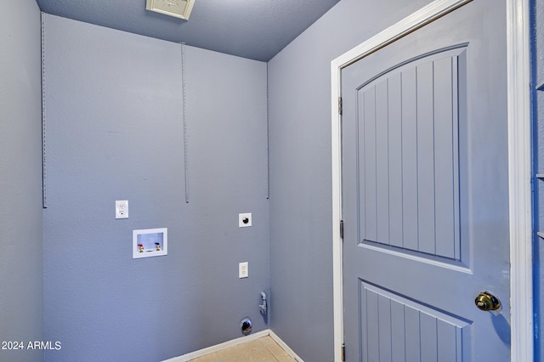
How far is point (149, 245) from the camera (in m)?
2.00
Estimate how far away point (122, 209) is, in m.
1.92
